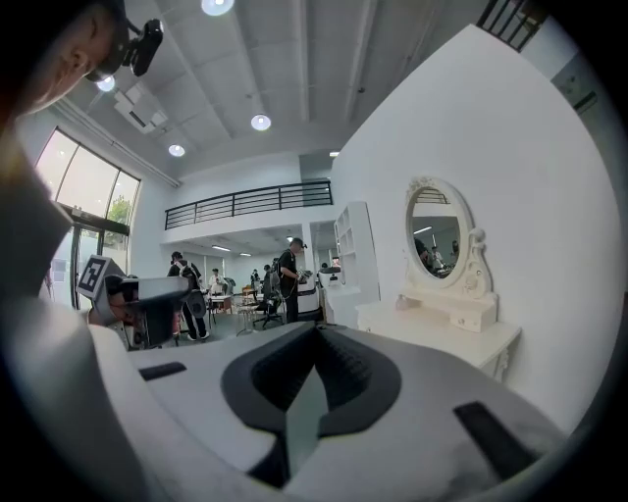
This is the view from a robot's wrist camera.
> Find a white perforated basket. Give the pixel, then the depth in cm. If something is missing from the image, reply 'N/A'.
N/A
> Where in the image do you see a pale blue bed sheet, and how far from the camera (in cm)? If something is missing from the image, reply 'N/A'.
N/A
